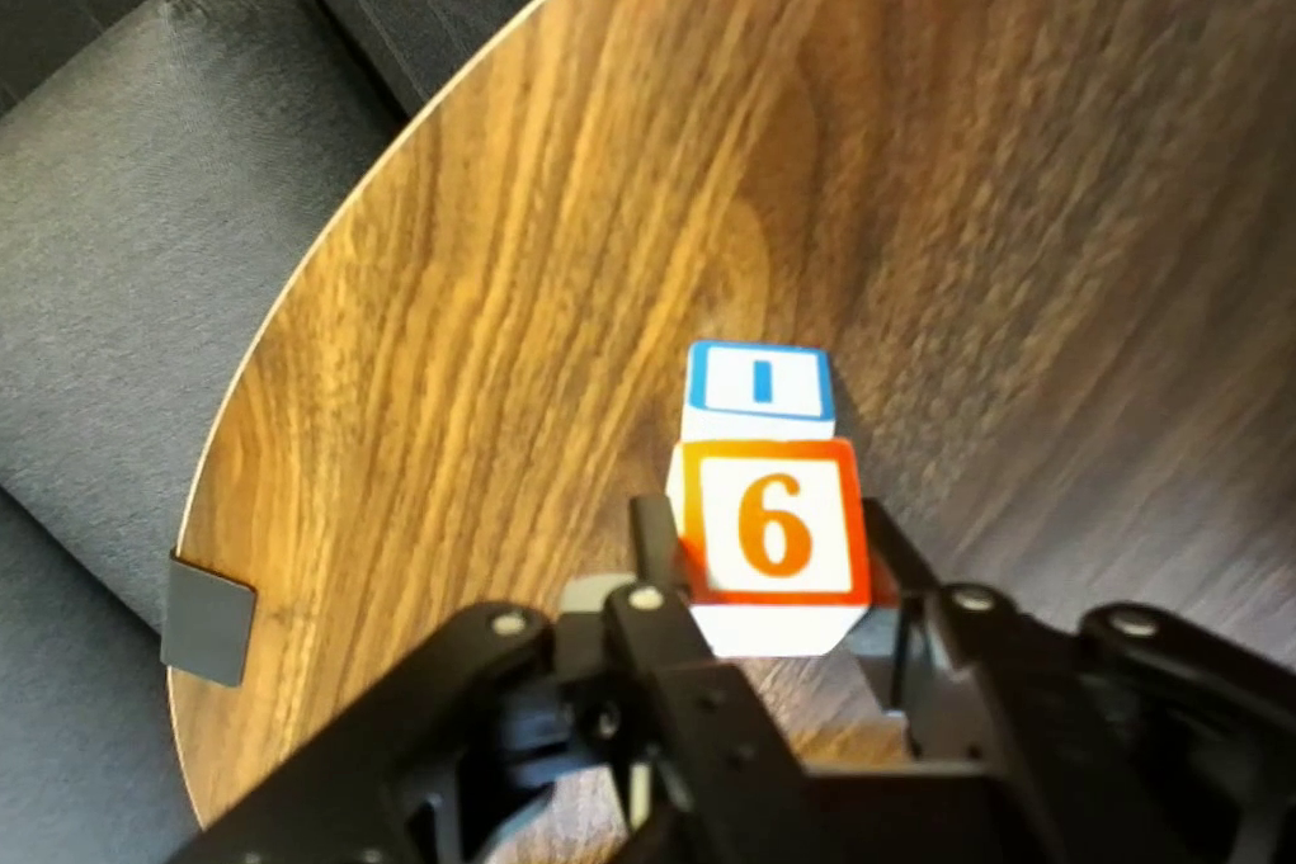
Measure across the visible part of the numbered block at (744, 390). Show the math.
Real size: about 2.7 cm
Opposite edges: (686, 390), (832, 390)
Size in the image = 832 - 686 = 146 px
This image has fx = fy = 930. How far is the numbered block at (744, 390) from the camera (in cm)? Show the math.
Depth = focal length * real size / size in the image = 930 * 2.7 / 146 = 17.2 cm
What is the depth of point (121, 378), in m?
1.048
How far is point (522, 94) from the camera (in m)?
0.182
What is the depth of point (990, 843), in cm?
8.6
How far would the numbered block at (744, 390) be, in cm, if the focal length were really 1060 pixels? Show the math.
Depth = focal length * real size / size in the image = 1060 * 2.7 / 146 = 19.6 cm
